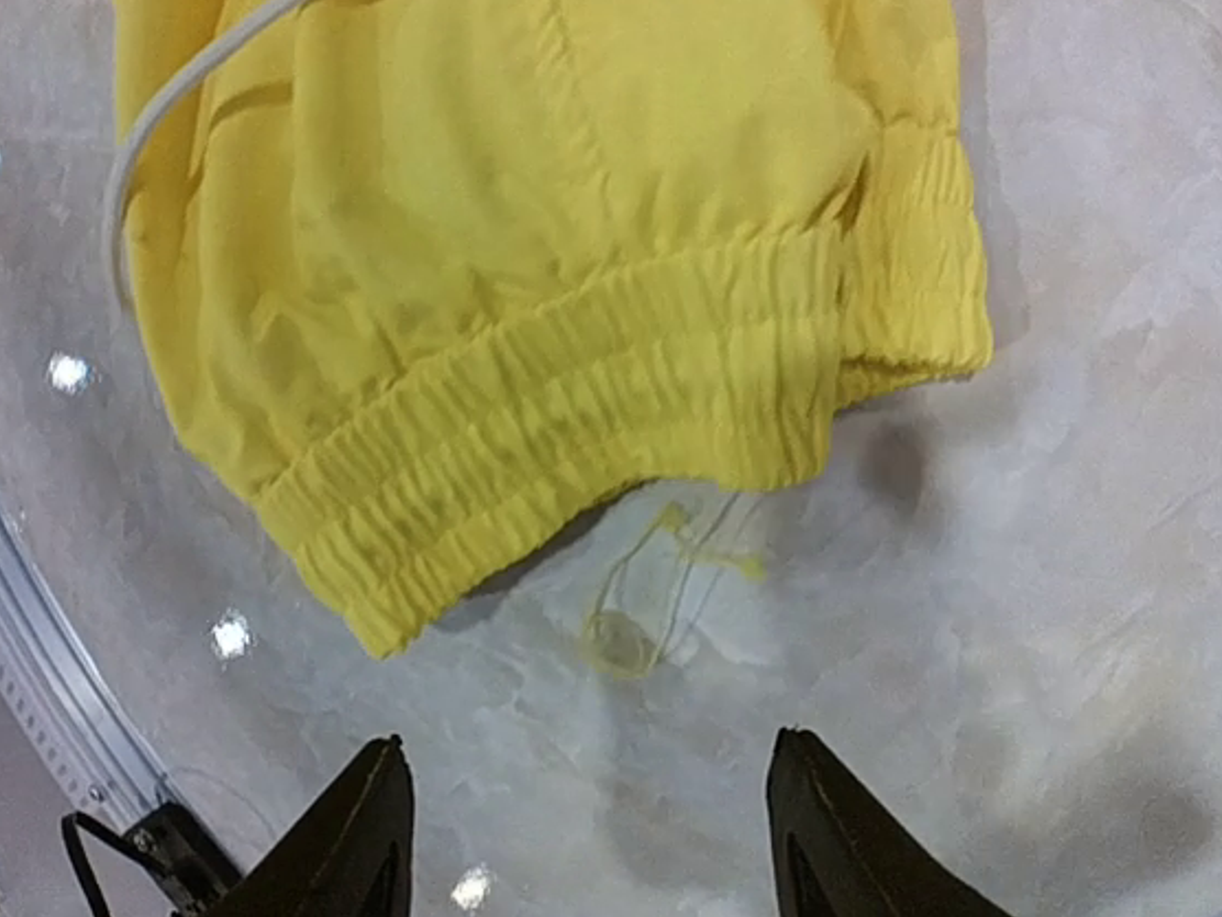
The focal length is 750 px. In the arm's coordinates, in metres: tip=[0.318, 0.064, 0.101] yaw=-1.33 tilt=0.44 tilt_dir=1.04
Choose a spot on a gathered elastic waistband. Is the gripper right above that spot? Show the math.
Gathered elastic waistband: pixel (579, 392)
Going straight down, the gripper lands at: (708, 550)
Error right in the picture ≈ -0.021 m
Error up in the picture ≈ 0.044 m
Picture right, in the arm's axes = (cos(yaw), sin(yaw)) = (cos(-1.33), sin(-1.33)) = (0.238, -0.971)
Picture up, in the arm's axes = (-sin(yaw), cos(yaw)) = (0.971, 0.238)
Move = error right × picture right + error up × picture up = -0.021 × (0.238, -0.971) + 0.044 × (0.971, 0.238) = (0.038, 0.031) m
Target = tip + move = (0.318, 0.064) + (0.038, 0.031) = (0.356, 0.095) m
Length of the move = √(0.038² + 0.031²) = 0.049 m
Lined up (within 0.02 m)? 0.049 ≥ 0.02, so no
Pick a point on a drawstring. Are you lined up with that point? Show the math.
Drawstring: pixel (238, 31)
Going straight down, the gripper lands at: (708, 550)
Error right in the picture ≈ -0.094 m
Error up in the picture ≈ 0.128 m
Picture right, in the arm's axes = (cos(yaw), sin(yaw)) = (cos(-1.33), sin(-1.33)) = (0.238, -0.971)
Picture up, in the arm's axes = (-sin(yaw), cos(yaw)) = (0.971, 0.238)
Move = error right × picture right + error up × picture up = -0.094 × (0.238, -0.971) + 0.128 × (0.971, 0.238) = (0.102, 0.122) m
Target = tip + move = (0.318, 0.064) + (0.102, 0.122) = (0.420, 0.186) m
Length of the move = √(0.102² + 0.122²) = 0.159 m
Lined up (within 0.02 m)? 0.159 ≥ 0.02, so no
